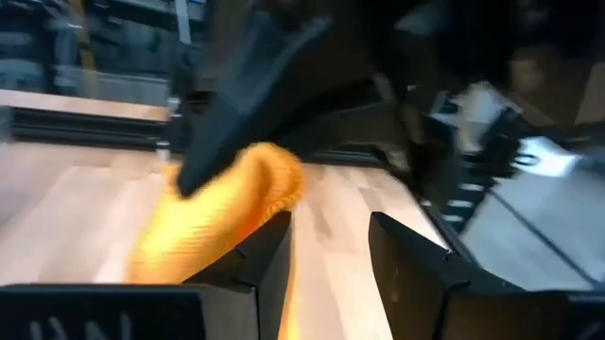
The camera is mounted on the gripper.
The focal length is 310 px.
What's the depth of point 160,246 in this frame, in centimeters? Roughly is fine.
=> 9
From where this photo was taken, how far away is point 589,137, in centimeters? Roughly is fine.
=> 8
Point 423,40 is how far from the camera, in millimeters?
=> 93
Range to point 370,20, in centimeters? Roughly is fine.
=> 9
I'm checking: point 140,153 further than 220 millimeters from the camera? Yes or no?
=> yes
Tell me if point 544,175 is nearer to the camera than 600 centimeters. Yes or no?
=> yes
